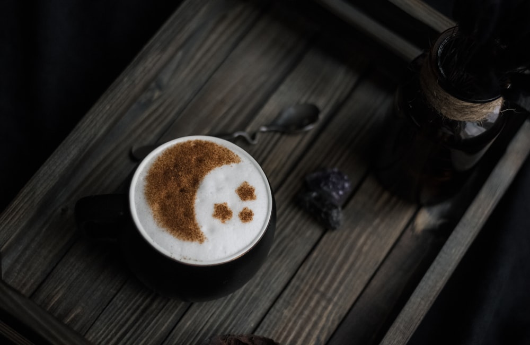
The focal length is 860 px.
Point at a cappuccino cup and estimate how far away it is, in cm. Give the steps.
Location: (189, 218)
Opposite edges: (78, 226), (275, 210)
Size in the image = sqrt((275 - 78)^2 + (226 - 210)^2) = 198 px
Actual size: about 11.9 cm
Distance = focal length * actual size / size in the image = 860 * 11.9 / 198 = 51.7 cm
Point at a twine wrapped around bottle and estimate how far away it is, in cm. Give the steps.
Location: (452, 102)
Opposite edges: (420, 83), (498, 112)
Size in the image = sqrt((498 - 420)^2 + (112 - 83)^2) = 83 px
Actual size: about 5.1 cm
Distance = focal length * actual size / size in the image = 860 * 5.1 / 83 = 52.8 cm
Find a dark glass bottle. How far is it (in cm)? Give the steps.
Location: (436, 129)
Opposite edges: (414, 201), (453, 29)
Size in the image = sqrt((453 - 414)^2 + (201 - 29)^2) = 176 px
Actual size: about 11.4 cm
Distance = focal length * actual size / size in the image = 860 * 11.4 / 176 = 55.7 cm
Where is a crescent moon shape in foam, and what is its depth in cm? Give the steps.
Location: (183, 184)
Opposite edges: (164, 227), (202, 140)
Size in the image = sqrt((202 - 164)^2 + (227 - 140)^2) = 95 px
Actual size: about 5.7 cm
Distance = focal length * actual size / size in the image = 860 * 5.7 / 95 = 51.6 cm
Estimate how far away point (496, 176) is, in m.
0.599
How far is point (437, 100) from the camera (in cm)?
52.7
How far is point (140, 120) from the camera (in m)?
0.622
